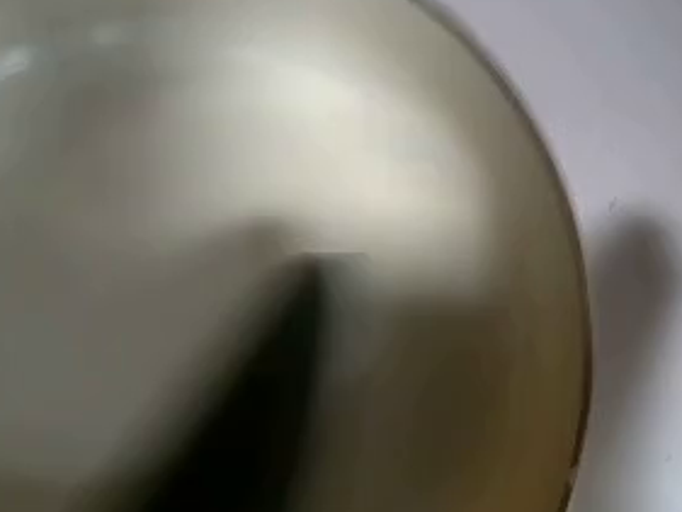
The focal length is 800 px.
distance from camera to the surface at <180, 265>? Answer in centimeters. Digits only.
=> 19.4
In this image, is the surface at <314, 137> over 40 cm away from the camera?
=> Nope
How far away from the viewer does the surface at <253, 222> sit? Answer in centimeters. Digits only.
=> 19.6
